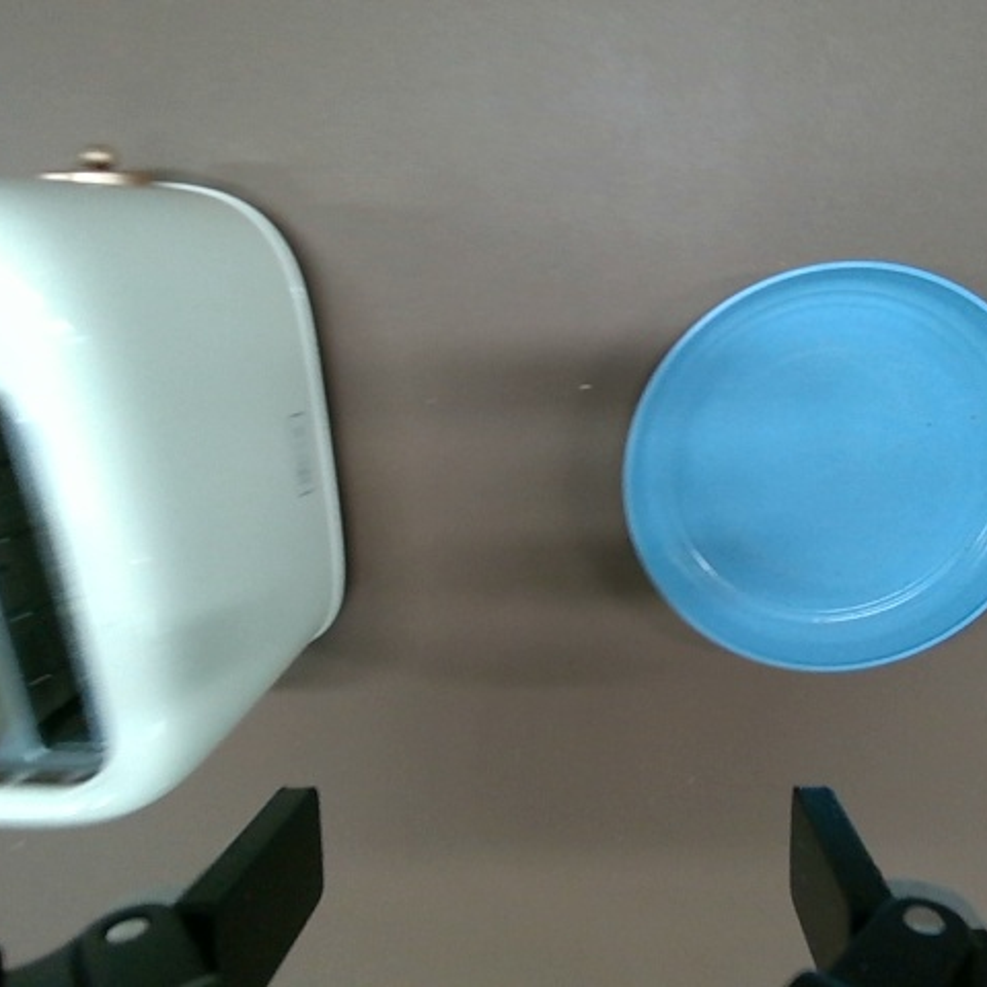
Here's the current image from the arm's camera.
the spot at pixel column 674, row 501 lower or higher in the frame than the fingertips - Higher
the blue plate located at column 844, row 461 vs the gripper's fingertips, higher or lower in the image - Higher
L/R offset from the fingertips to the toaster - Left by 14.2 centimeters
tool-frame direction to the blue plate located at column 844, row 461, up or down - Up
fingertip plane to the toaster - 9.3 centimeters
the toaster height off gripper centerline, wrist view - Up by 6.3 centimeters
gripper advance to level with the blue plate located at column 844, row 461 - 23.0 centimeters
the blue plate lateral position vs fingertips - Right by 12.4 centimeters
